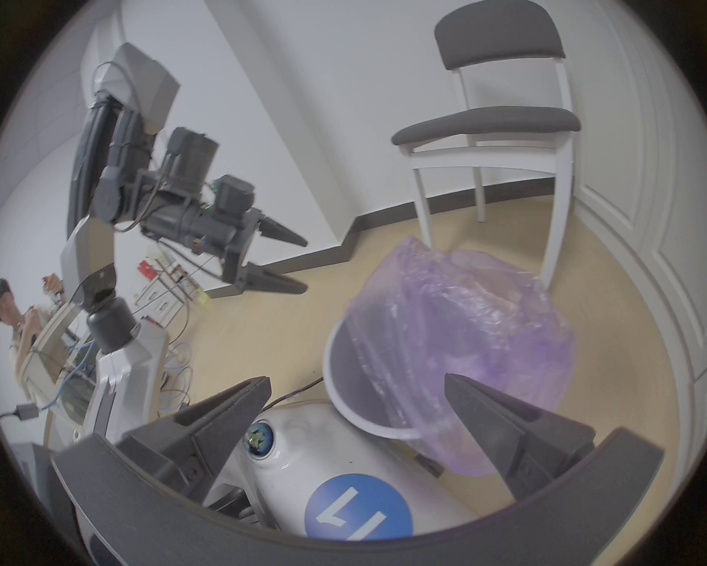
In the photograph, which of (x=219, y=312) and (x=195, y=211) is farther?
(x=219, y=312)

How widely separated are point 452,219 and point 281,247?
2.841 feet

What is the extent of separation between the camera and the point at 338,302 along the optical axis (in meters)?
0.75

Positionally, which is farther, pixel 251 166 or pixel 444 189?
pixel 444 189

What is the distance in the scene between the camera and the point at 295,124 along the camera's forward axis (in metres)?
0.64

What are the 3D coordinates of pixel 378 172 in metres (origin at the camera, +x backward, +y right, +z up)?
(-0.830, 0.122, 0.531)

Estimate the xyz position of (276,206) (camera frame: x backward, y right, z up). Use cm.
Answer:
(-78.6, -34.3, 34.6)

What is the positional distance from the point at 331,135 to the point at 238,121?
412 millimetres

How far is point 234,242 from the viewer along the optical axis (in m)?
0.17

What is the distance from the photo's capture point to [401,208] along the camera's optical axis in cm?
92.8

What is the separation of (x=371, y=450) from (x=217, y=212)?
301 millimetres

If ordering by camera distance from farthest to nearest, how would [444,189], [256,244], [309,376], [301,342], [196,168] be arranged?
[256,244] > [444,189] > [301,342] > [309,376] > [196,168]

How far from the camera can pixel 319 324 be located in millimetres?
702

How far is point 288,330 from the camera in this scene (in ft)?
2.43

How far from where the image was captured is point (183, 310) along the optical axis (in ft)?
5.31

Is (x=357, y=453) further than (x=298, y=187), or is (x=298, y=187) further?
(x=298, y=187)

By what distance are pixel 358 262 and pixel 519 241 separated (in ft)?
2.22

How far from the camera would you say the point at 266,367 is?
2.077 ft

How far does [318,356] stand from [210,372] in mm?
622

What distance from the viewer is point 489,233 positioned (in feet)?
2.09

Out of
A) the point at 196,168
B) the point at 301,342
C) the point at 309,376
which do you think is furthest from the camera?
the point at 301,342

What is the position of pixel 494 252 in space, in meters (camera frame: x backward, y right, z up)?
(-0.565, 0.492, 0.105)

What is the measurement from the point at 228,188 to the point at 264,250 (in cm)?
92.5
